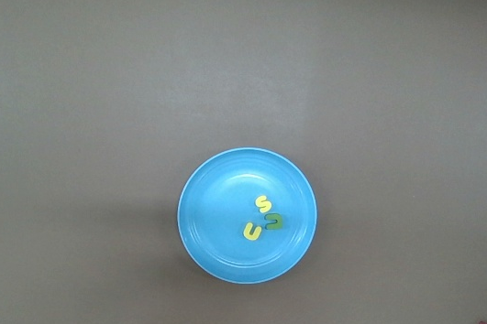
What depth does the camera see the blue plate @ x=247, y=214 at, in inches?
Answer:
The blue plate @ x=247, y=214 sits about 20.5 inches away.
how wide would u say the blue plate @ x=247, y=214 is
Use inches.
Answer:
Looks like 7.7 inches.
